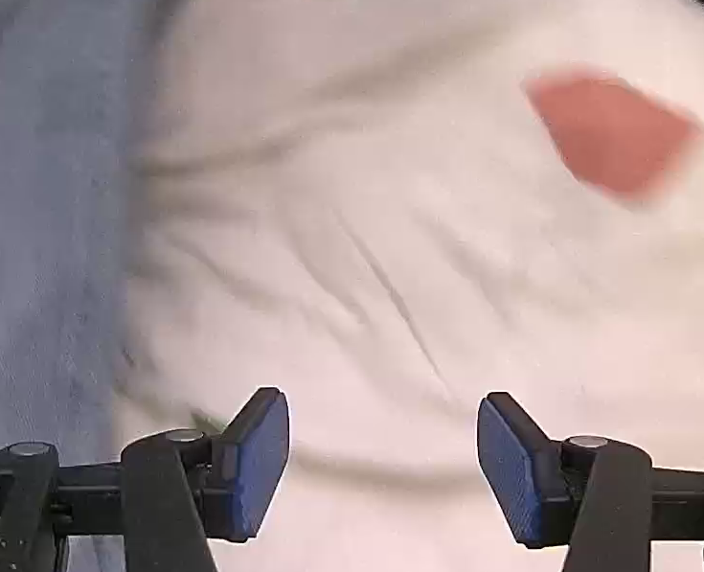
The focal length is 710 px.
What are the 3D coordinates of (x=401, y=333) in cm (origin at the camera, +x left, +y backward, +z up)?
(-2.2, -31.9, -2.2)

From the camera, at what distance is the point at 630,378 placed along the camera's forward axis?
30.0 cm

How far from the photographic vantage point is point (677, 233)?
0.31 meters

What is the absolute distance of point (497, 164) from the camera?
31.7cm

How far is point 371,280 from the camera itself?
0.33 metres

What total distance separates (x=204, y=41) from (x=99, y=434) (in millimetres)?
234

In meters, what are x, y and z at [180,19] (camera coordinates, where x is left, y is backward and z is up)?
(0.106, -0.400, 0.159)

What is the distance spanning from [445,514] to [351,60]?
0.23 m

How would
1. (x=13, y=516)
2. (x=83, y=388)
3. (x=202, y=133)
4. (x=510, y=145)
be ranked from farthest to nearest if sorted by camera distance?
1. (x=202, y=133)
2. (x=510, y=145)
3. (x=83, y=388)
4. (x=13, y=516)

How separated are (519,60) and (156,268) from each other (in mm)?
204

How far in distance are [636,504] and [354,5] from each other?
0.34 m

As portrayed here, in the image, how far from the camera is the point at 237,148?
35.9cm

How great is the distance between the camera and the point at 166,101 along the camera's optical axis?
0.38 m

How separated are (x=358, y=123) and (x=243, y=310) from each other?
0.11 meters

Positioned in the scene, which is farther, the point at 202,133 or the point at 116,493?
the point at 202,133

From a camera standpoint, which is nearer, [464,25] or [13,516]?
[13,516]

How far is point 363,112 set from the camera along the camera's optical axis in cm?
34.4

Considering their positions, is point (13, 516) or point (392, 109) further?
point (392, 109)

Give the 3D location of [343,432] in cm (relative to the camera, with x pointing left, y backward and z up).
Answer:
(0.4, -31.0, -6.5)

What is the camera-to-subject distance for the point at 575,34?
0.31 meters

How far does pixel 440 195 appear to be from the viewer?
32.3 cm

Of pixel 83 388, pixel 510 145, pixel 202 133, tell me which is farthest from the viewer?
pixel 202 133
